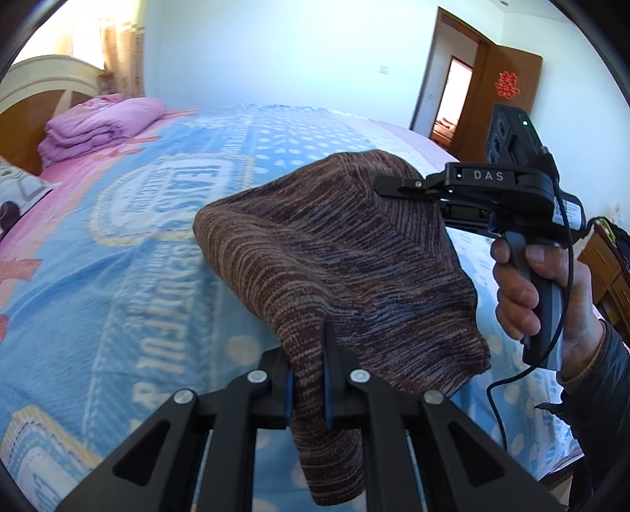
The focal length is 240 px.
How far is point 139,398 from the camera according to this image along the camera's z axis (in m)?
0.143

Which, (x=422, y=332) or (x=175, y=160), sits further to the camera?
(x=175, y=160)

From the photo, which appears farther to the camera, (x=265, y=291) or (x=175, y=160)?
(x=175, y=160)

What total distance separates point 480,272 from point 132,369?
1.555 feet

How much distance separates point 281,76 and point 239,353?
2.227 metres

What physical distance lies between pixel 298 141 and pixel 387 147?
324 mm

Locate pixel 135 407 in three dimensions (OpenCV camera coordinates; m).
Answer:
(-0.143, 0.116, 0.136)

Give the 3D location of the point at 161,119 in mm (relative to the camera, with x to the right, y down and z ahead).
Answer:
(-676, -686, 803)

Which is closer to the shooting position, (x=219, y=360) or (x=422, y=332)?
(x=422, y=332)

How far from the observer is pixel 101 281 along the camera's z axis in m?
0.209

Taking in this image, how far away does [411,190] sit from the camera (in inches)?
6.58

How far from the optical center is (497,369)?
0.201 meters

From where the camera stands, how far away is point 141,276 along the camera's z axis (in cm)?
23.0

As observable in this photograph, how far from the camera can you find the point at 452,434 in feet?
0.161

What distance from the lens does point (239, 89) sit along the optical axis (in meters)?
1.610

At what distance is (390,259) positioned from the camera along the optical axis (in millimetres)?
171

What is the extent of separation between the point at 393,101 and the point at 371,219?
2433 millimetres
